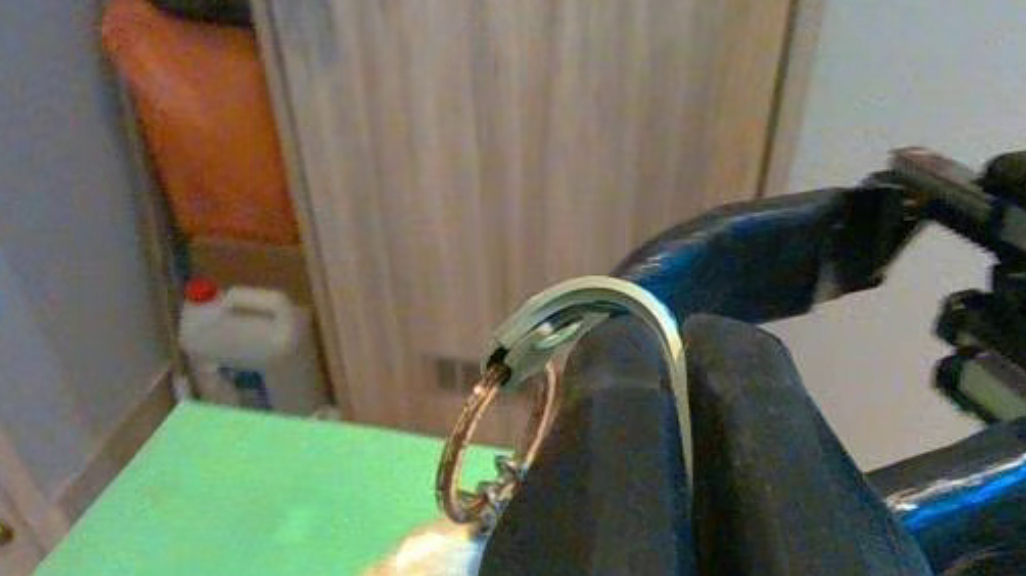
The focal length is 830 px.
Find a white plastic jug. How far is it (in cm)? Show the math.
Position in the image: (246, 336)
Opposite edges: (178, 336), (317, 357)
Size in pixels = √((317 − 178)² + (357 − 336)²) = 141 px
True size ≈ 17.3 cm
Depth = focal length × true size ÷ size in pixels = 830 × 17.3 ÷ 141 = 101.8 cm
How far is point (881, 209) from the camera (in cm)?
16.3
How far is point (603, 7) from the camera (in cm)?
77.1
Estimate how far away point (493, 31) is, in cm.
79.2
